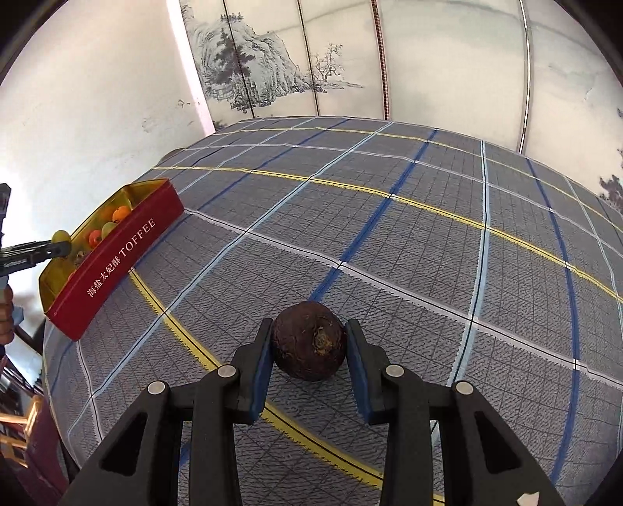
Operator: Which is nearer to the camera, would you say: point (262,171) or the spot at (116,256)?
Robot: The spot at (116,256).
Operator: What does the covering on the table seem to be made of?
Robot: It seems to be made of woven fabric.
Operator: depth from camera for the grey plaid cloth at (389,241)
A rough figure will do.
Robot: 189 mm.
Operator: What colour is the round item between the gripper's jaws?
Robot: It is dark brown.
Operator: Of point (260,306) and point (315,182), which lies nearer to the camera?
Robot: Point (260,306).
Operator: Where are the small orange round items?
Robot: In the box with lettering on its side
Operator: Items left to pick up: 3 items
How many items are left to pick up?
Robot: There are 3 items left to pick up.
